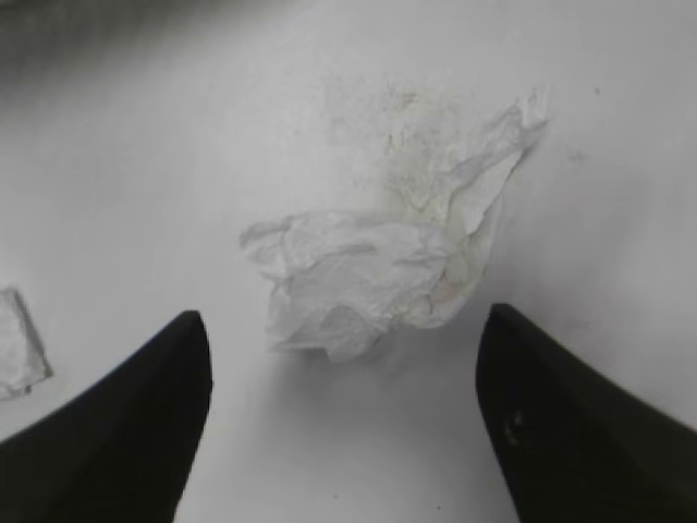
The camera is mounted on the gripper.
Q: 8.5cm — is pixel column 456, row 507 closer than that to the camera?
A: no
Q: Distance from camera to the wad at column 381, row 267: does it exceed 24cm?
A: no
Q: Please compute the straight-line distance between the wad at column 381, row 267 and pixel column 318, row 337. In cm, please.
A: 3.3cm
